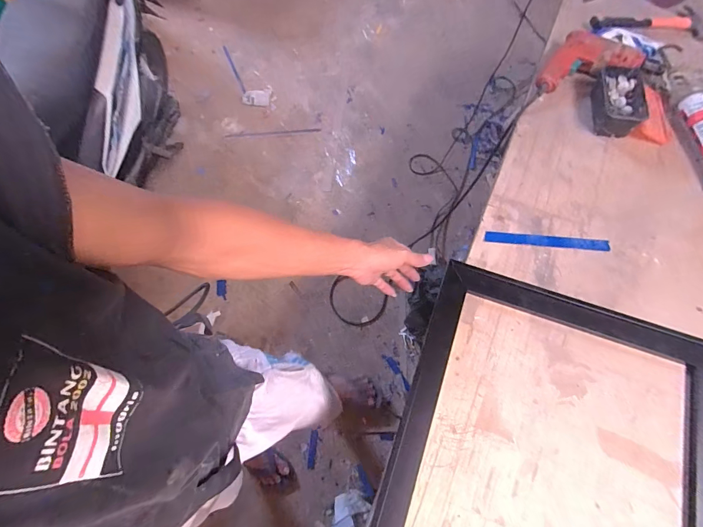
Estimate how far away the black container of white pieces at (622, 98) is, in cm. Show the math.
Opposite edges: (619, 68), (619, 138)
Physical span ≈ 14.5 cm
Span in the image = 138 - 68 = 70 px
Focal length ≈ 360 px
Depth = focal length × physical span / span in the image = 360 × 14.5 / 70 = 74.6 cm
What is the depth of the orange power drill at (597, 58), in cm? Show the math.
Opposite edges: (535, 84), (645, 54)
Physical span ≈ 24.7 cm
Span in the image = √((645 - 535)² + (84 - 54)²) = 114 px
Depth = focal length × physical span / span in the image = 360 × 24.7 / 114 = 78.0 cm
